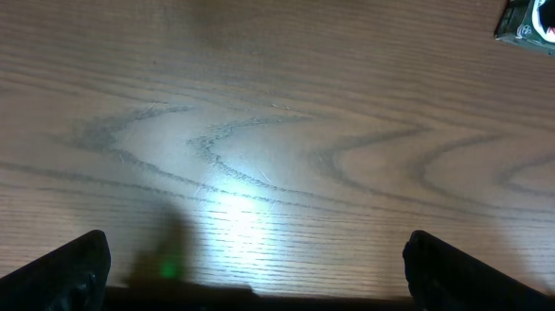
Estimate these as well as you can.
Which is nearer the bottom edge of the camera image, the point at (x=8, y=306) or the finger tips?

the point at (x=8, y=306)

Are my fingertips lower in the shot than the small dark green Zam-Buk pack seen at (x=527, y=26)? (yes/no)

yes

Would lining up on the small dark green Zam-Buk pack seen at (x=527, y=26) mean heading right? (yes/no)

yes

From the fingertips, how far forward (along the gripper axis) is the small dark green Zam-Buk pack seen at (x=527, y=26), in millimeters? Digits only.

196

